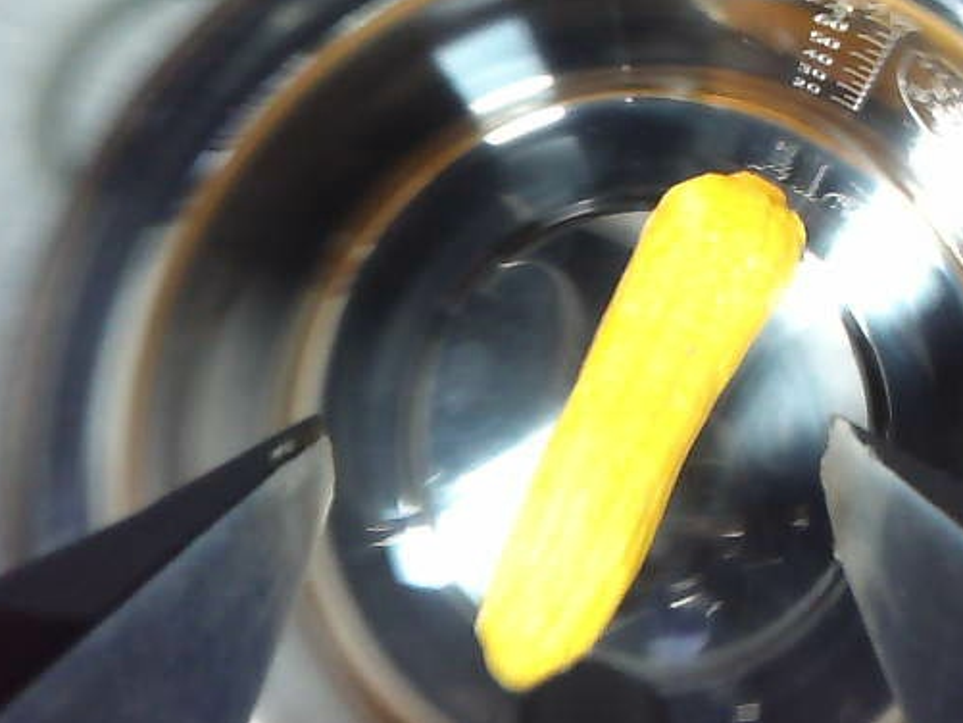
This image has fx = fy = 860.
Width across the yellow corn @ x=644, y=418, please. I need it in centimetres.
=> 3.0 centimetres wide.
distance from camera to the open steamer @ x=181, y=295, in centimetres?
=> It's 18.9 centimetres away.
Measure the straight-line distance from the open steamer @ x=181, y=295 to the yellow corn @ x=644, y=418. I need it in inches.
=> About 4.2 inches, straight-line.
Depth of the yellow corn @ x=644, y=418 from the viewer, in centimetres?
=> 20.0 centimetres, roughly.
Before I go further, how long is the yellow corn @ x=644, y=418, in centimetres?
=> Estimated 13.5 centimetres.
